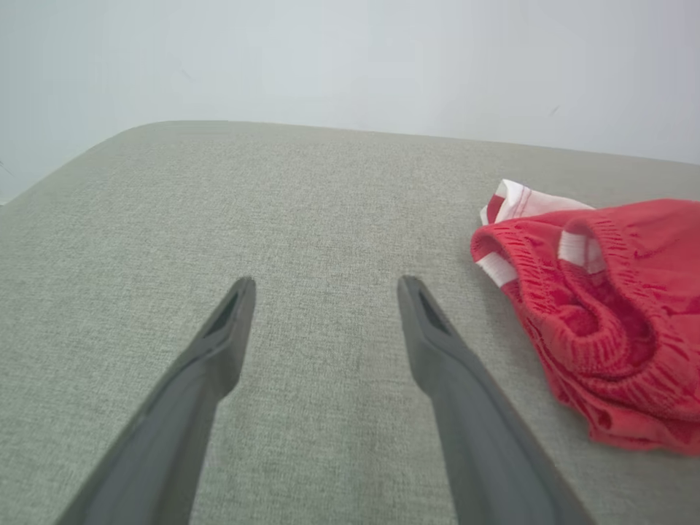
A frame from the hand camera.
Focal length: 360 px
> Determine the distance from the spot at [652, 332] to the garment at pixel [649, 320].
~1.2 centimetres
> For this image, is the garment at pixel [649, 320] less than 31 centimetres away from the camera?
yes
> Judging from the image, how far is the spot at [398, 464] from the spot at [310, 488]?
~3.7 centimetres
